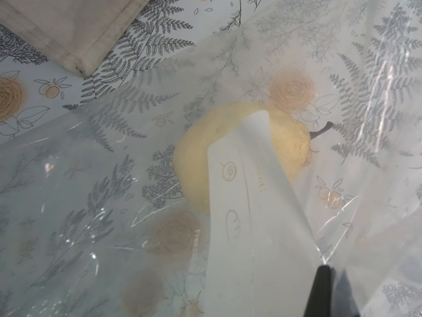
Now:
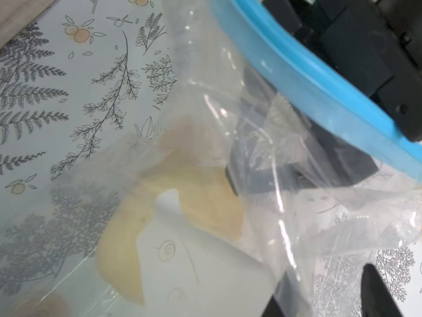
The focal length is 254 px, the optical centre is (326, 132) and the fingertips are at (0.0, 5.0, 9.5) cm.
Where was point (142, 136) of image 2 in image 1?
[255, 84]
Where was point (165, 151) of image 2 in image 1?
[272, 99]
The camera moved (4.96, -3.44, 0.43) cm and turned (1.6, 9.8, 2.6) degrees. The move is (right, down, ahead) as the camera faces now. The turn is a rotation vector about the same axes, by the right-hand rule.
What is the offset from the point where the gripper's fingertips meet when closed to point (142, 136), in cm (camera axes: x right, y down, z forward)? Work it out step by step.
Match in image 1: (255, 84)
Lens distortion: small
With the camera's turn undone = (255, 84) rotated by (-1.6, -9.8, -2.6) degrees = (204, 93)
Parallax in x = 204 − 142 = 62 px
Pixels from centre = 204 − 326 = -122 px
Depth = (focal length × move right − pixels from centre × move ahead) / parallax = (254 × 4.96 − (-122) × 0.43) / 62 = (1259.84 − (-52.46)) / 62 = 1312.3 / 62 = 21.2 cm
Right of the camera = (x − centre x) × depth / focal length = (142 − 326) × 21.2 / 254 = -15.4 cm
Down from the camera = (y − centre y) × depth / focal length = (136 − 132) × 21.2 / 254 = 0.3 cm
From the fingertips = (right, down, depth) − fingertips = (-15.4, 0.3, 21.2) − (0.0, 5.0, 9.5) = (-15.4, -4.7, 11.7) cm
Between the fingers? no
